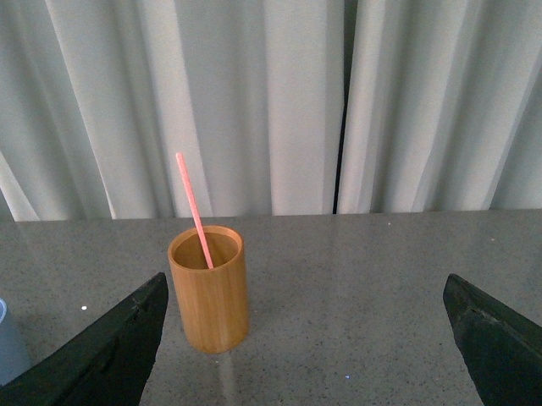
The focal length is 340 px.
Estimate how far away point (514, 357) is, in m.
0.07
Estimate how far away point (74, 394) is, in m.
0.06
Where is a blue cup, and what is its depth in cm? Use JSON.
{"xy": [11, 351], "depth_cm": 33.6}
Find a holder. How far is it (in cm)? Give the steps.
Location: (209, 288)
Edges: (175, 292), (246, 287)
Size in the image = sqrt((246 - 175)^2 + (292 - 287)^2) = 71 px
Actual size: about 7.6 cm
Distance from the camera = focal length * actual size / size in the image = 340 * 7.6 / 71 = 36.4 cm
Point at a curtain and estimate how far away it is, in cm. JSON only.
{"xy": [342, 110], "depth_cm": 58.7}
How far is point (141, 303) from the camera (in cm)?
8.3
